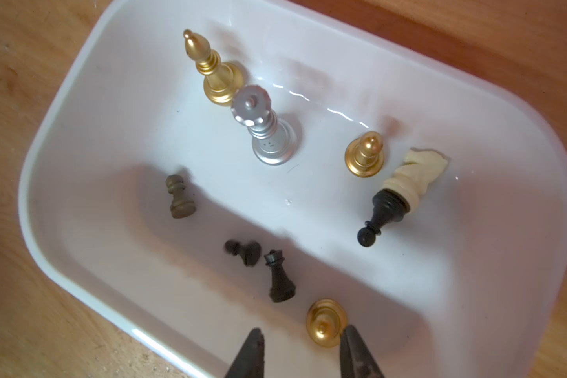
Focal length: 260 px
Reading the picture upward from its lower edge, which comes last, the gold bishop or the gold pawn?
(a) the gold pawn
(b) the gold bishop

b

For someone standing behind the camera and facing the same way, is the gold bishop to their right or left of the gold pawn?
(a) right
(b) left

b

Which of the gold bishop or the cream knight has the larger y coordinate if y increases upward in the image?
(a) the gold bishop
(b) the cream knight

a

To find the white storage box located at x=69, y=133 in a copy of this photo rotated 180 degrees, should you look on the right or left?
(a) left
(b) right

b

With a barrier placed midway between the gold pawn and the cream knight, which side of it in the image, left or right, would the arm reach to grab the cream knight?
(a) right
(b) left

a

